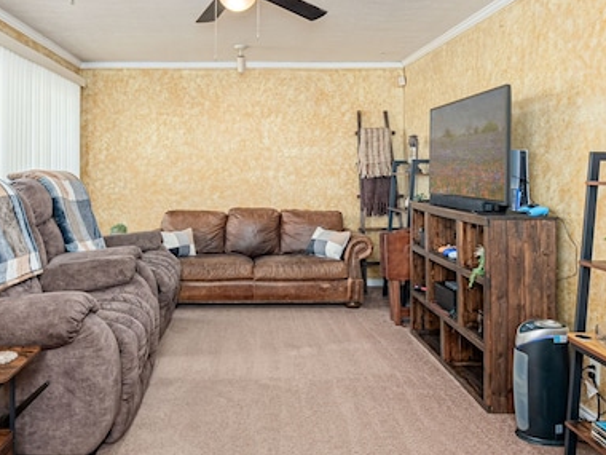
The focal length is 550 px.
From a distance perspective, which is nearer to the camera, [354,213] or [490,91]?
[490,91]

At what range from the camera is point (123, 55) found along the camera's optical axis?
17.6 ft

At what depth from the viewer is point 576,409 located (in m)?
2.61

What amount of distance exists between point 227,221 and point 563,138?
11.2 ft

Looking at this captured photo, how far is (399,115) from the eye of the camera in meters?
6.15

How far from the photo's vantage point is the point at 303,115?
6041mm

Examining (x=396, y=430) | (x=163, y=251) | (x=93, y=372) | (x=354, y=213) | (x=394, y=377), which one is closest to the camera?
(x=93, y=372)

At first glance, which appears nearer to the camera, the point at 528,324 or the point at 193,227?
the point at 528,324

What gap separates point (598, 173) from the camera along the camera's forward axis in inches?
109

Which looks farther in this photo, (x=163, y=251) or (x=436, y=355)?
(x=163, y=251)

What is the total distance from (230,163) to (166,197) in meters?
0.80

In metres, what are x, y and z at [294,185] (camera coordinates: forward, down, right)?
(6.14, -0.47, -0.11)

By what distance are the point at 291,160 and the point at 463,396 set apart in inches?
135

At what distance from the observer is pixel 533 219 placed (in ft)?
10.1

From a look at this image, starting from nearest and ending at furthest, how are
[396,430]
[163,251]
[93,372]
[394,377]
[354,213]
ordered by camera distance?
[93,372] → [396,430] → [394,377] → [163,251] → [354,213]

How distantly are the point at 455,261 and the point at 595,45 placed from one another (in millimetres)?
1439

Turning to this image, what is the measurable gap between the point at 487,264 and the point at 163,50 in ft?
12.1

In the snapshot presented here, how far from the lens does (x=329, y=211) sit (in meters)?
6.03

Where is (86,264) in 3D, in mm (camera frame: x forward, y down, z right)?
(3174, 220, -1296)

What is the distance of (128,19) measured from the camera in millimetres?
4018

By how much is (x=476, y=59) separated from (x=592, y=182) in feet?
6.54

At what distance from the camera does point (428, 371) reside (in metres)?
3.67

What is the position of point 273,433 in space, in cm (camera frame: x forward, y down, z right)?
(272, 99, -15)
